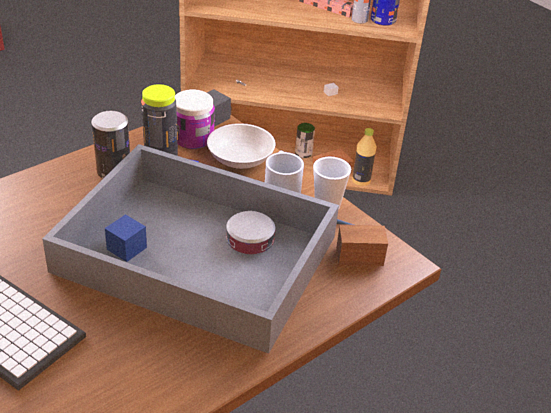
<question>How far off is the block seen at x=361, y=245 from whoever took this picture in cm?</question>
<answer>133</answer>
<question>how far is the can seen at x=250, y=233 from the jar seen at x=194, y=118 in real life
I need it in cm.</question>
<answer>32</answer>
<question>The surface at x=284, y=192 vs the surface at x=222, y=307, which is nearer the lens?</question>
<answer>surface at x=222, y=307</answer>
<question>Which lies at a shorter distance from the camera: the can seen at x=250, y=233 or the surface at x=533, y=242?</question>
<answer>can seen at x=250, y=233</answer>
<question>Need to know if the cup seen at x=330, y=185 is further from the camera than the surface at x=72, y=392. (Y/N)</question>
<answer>Y</answer>
<question>From this vantage point, how far off is the jar seen at x=194, y=118 in cm?</question>
<answer>156</answer>
<question>Which of these is closer to the viewer: the surface at x=399, y=311 or the surface at x=173, y=100?</question>
<answer>surface at x=173, y=100</answer>
<question>What's the depth of the surface at x=149, y=204 in this frame in cm?</question>
<answer>145</answer>
